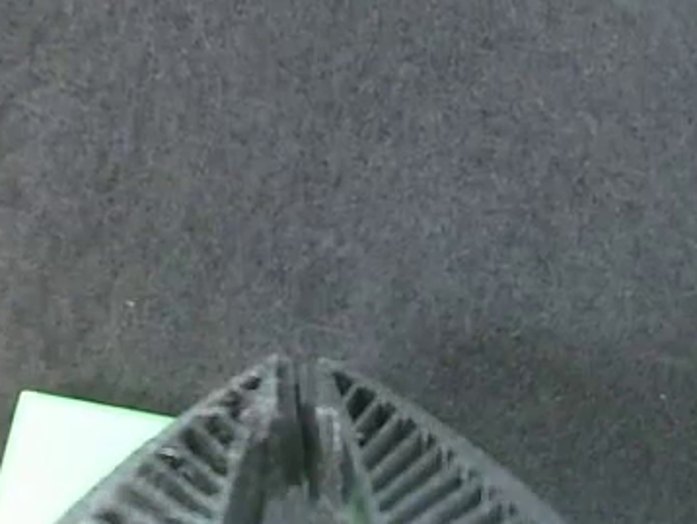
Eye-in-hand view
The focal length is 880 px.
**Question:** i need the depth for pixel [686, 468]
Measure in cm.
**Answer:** It's 16.4 cm away.

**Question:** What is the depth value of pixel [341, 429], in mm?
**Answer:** Maybe 117 mm.

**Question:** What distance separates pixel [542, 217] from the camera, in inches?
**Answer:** That's 6.9 in.

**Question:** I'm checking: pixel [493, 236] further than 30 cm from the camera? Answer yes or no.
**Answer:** no

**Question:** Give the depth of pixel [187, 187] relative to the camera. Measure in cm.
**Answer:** Roughly 17.4 cm from the viewpoint.

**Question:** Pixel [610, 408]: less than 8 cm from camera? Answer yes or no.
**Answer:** no

